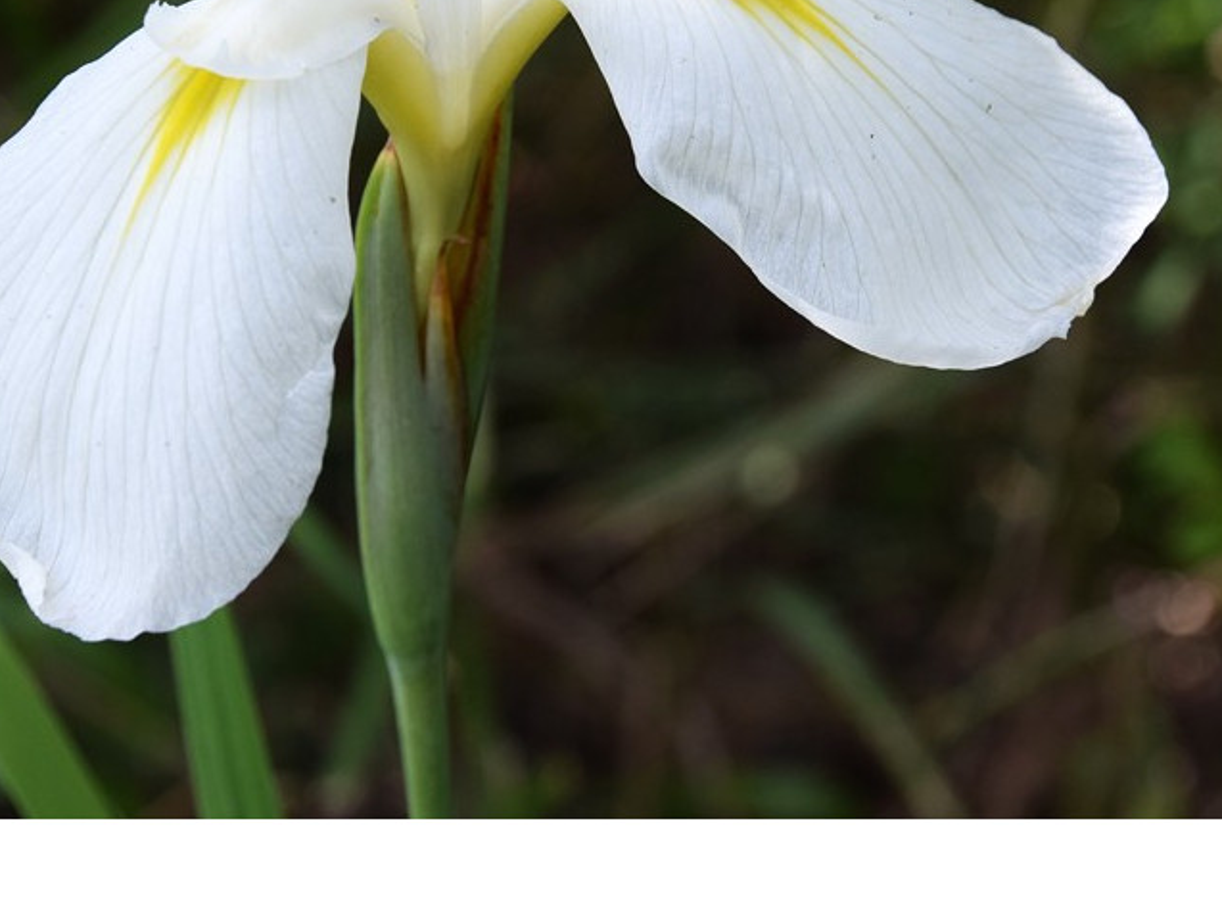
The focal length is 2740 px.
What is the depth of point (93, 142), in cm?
27.0
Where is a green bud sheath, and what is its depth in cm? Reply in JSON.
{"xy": [421, 436], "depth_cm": 28.0}
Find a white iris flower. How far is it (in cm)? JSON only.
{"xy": [426, 2], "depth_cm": 27.6}
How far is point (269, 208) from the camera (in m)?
0.260
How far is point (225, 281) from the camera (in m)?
0.258
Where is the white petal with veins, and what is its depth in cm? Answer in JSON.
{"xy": [127, 340], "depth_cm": 25.9}
